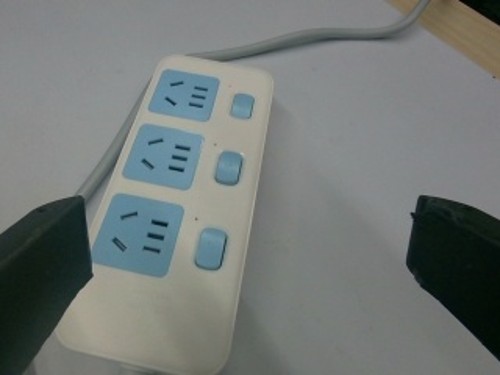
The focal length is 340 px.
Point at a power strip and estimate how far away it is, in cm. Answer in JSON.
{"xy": [149, 317], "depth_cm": 13.1}
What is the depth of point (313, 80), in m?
0.235
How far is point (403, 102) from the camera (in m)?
0.228
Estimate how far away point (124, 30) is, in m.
0.255
